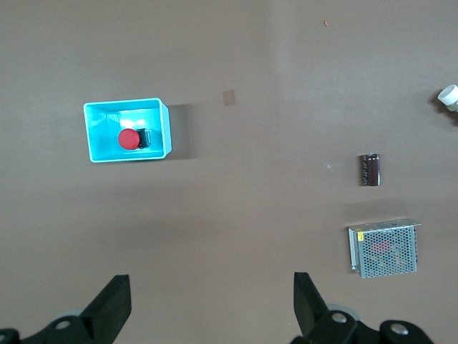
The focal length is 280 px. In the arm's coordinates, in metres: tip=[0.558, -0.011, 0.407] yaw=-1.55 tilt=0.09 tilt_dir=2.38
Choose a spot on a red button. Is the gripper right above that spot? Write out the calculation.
Red button: pixel (127, 137)
Where the gripper would land: (238, 175)
Error right in the image: about -0.196 m
Error up in the image: about 0.082 m
Image right, in the arm's axes = (cos(yaw), sin(yaw)) = (cos(-1.55), sin(-1.55)) = (0.021, -1.000)
Image up, in the arm's axes = (-sin(yaw), cos(yaw)) = (1.000, 0.021)
Move = error right * image right + error up * image up = -0.196 * (0.021, -1.000) + 0.082 * (1.000, 0.021) = (0.078, 0.198) m
Target = tip + move = (0.558, -0.011) + (0.078, 0.198) = (0.636, 0.187) m
Distance to move = sqrt(0.078^2 + 0.198^2) = 0.213 m
Lined up (within 0.02 m)? 0.213 >= 0.02, so no
